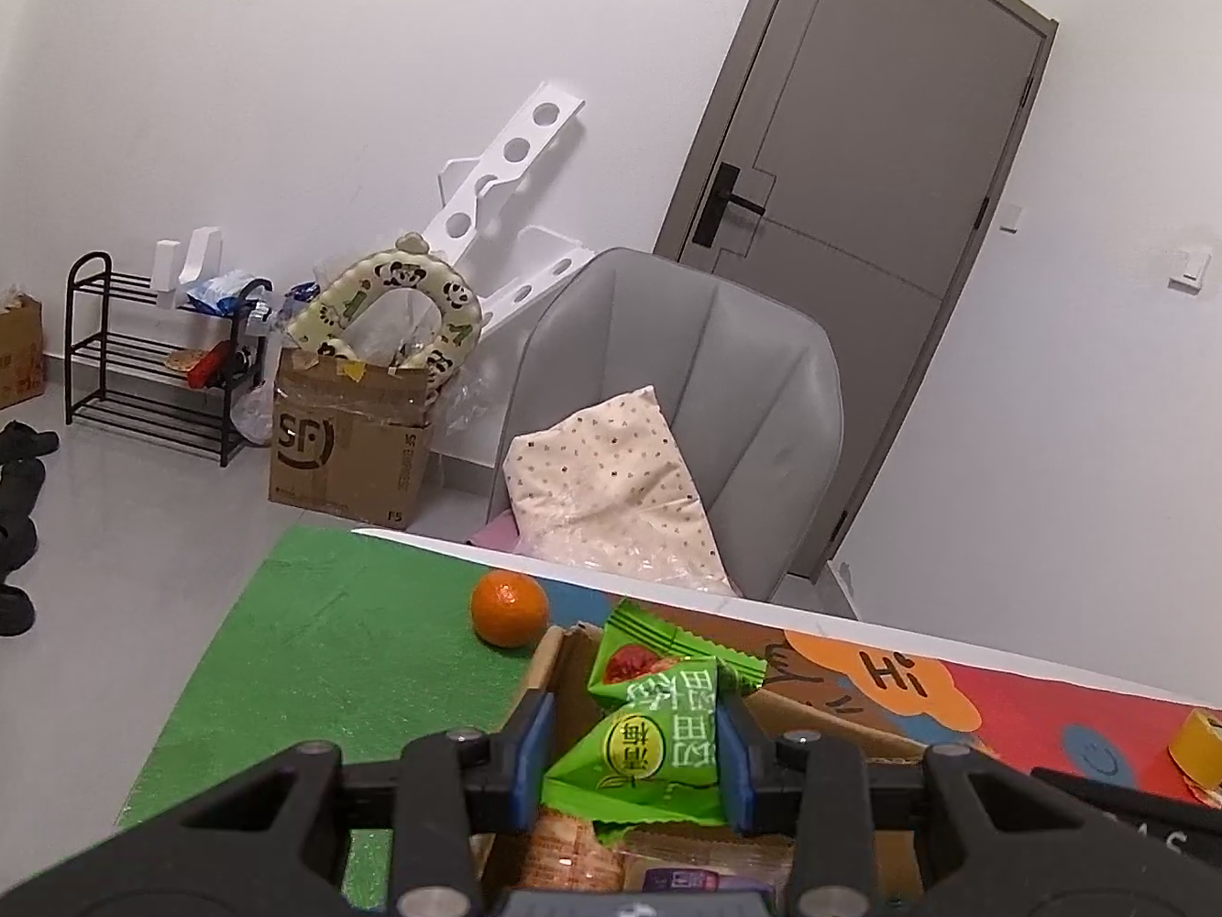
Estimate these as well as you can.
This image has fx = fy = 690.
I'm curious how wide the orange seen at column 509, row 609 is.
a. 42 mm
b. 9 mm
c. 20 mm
a
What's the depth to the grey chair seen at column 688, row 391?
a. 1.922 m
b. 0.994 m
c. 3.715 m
b
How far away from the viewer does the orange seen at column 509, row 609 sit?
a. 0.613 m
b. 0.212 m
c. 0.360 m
c
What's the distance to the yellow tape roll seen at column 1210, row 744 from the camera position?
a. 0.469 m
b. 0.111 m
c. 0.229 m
a
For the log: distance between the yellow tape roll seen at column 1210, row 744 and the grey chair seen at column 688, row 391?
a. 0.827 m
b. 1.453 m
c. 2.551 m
a
